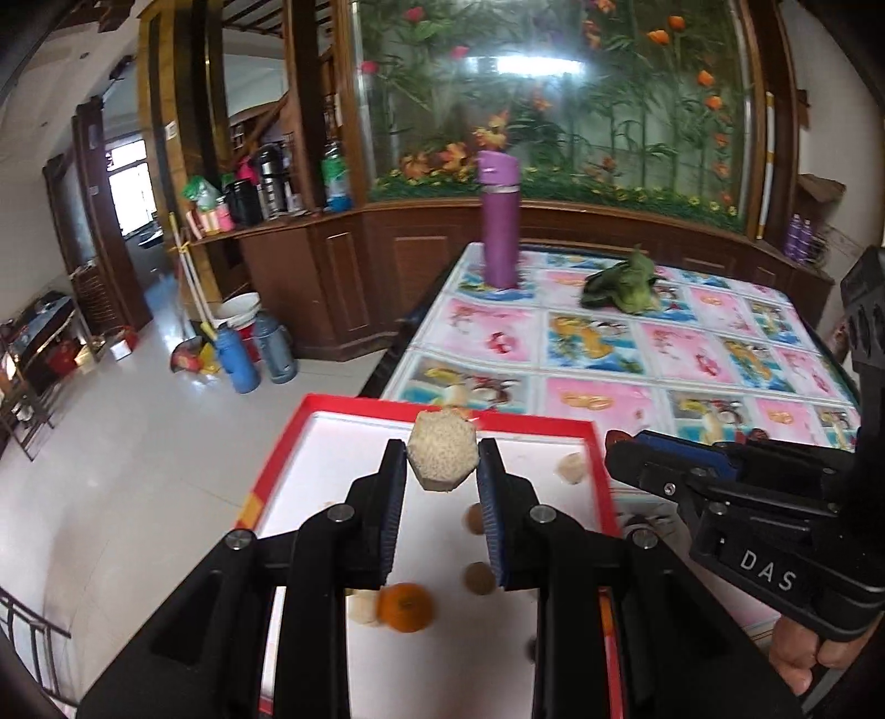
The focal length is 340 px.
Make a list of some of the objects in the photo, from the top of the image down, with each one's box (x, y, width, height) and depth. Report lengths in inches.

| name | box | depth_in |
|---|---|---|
| green plastic bottle | [322, 140, 30, 72] | 47.2 |
| black thermos | [255, 143, 33, 73] | 54.1 |
| purple bottle | [477, 150, 43, 139] | 17.0 |
| white bucket | [214, 292, 47, 38] | 62.0 |
| blue thermos | [253, 311, 45, 73] | 57.6 |
| blue thermos | [215, 323, 45, 71] | 54.7 |
| brown round disc | [464, 503, 20, 32] | 9.0 |
| brown round disc | [464, 562, 32, 34] | 7.3 |
| orange fruit | [377, 583, 58, 50] | 6.1 |

